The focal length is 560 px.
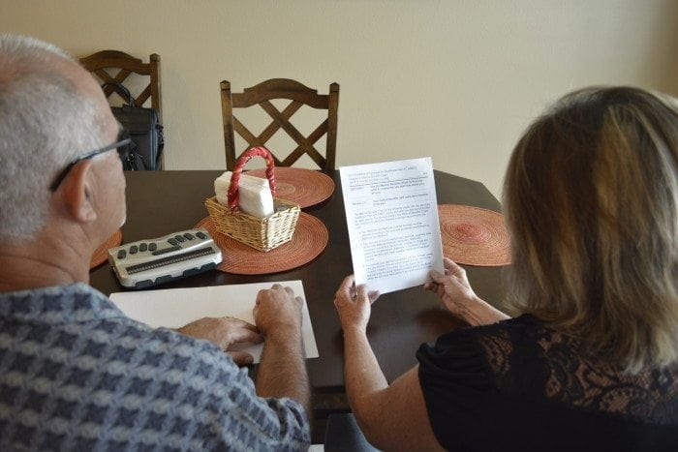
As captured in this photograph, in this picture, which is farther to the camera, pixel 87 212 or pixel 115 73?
pixel 115 73

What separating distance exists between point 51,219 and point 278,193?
1.00 meters

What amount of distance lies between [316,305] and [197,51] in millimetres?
1858

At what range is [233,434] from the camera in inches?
29.5

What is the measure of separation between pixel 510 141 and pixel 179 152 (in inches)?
68.7

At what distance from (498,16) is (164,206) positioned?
1.88 m

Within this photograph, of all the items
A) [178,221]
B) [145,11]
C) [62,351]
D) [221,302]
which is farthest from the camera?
[145,11]

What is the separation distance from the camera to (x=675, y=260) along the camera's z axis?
74 centimetres

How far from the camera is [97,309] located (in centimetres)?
72

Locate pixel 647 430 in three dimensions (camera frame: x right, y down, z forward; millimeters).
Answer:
(410, 271, 737)

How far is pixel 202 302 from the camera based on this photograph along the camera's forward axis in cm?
119

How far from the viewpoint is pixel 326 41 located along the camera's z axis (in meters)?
2.64

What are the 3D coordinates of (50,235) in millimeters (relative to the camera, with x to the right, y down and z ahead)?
(-393, 13, 756)

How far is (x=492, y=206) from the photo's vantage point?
1719 millimetres

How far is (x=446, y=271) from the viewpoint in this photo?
4.07ft

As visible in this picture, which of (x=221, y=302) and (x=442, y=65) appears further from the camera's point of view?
(x=442, y=65)

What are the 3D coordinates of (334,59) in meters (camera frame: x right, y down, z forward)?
(-0.02, -0.80, 2.68)

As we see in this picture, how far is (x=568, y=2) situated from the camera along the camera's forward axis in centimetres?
261

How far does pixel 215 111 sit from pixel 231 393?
221cm

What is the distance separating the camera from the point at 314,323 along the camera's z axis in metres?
1.14

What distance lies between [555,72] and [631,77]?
40 cm

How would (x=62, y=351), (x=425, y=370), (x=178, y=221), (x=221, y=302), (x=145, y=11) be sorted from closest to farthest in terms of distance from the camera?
(x=62, y=351) < (x=425, y=370) < (x=221, y=302) < (x=178, y=221) < (x=145, y=11)

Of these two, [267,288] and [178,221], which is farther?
[178,221]
